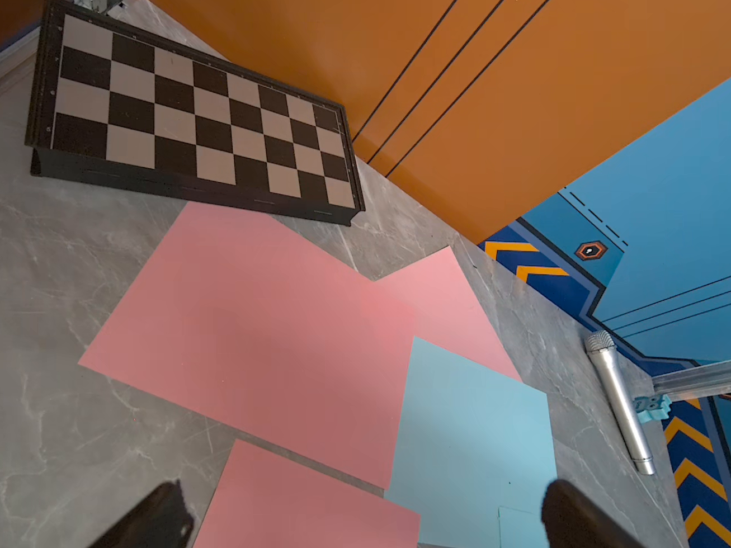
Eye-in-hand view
The metal cylinder or the black-and-grey checkered board: which one is farther away from the camera? Reply in plain English. It would be the metal cylinder.
How far does the pink paper located at (246, 328) extend at its longest? Reply in plain English. It comes to about 29.3 cm.
the pink paper located at (246, 328) how wide
Reply in plain English. Around 20.4 cm, I'd say.
What distance is the pink paper located at (246, 328) from the camera at? Reply in plain English. It's about 36.4 cm away.
The pink paper located at (246, 328) is how far from the metal cylinder located at (600, 346)? Reply in plain English. It comes to 63.0 cm.
